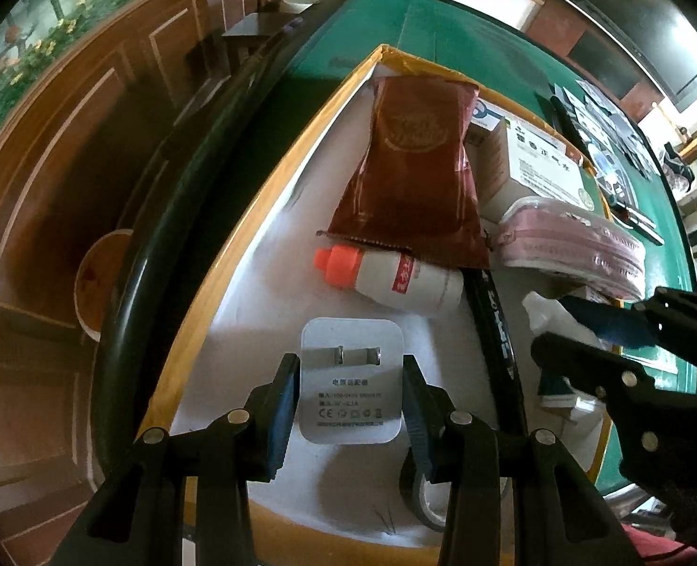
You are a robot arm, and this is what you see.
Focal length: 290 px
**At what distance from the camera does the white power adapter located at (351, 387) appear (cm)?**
10.4cm

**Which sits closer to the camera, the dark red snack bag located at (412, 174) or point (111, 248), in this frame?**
the dark red snack bag located at (412, 174)

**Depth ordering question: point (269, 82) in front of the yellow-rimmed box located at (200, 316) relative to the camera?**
nope

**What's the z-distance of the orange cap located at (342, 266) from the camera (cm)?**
13.2cm

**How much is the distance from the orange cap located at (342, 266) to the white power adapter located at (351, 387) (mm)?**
55mm

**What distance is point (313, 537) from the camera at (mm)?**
93mm

